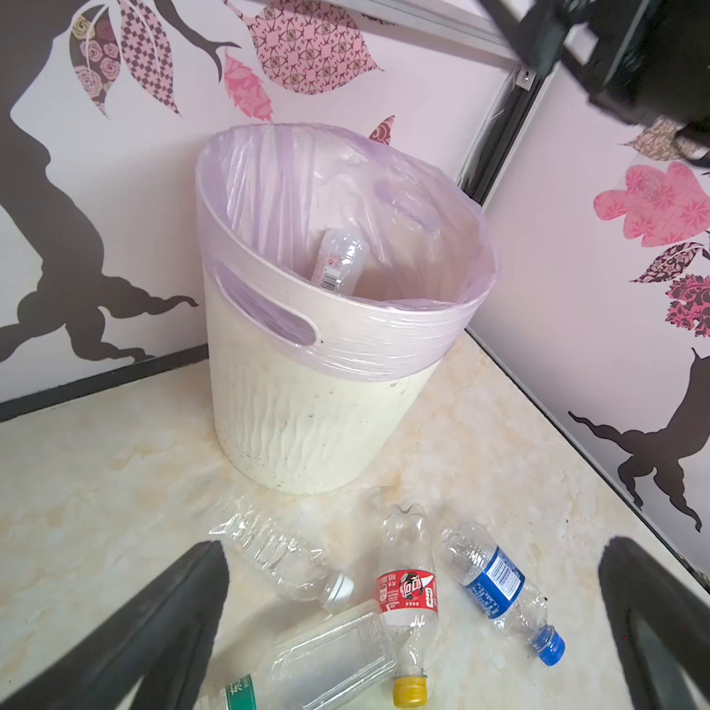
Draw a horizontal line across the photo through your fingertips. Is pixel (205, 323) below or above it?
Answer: above
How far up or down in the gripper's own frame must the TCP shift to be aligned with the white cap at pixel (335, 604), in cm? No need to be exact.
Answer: down: 30 cm
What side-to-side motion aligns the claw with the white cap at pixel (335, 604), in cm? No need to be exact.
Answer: left: 7 cm
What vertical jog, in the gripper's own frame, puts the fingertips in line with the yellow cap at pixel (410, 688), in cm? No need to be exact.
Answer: down: 32 cm
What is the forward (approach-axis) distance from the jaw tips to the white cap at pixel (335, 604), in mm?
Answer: 175 mm
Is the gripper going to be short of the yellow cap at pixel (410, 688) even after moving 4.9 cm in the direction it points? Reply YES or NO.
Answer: YES
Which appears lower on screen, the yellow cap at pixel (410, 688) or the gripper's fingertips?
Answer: the yellow cap at pixel (410, 688)
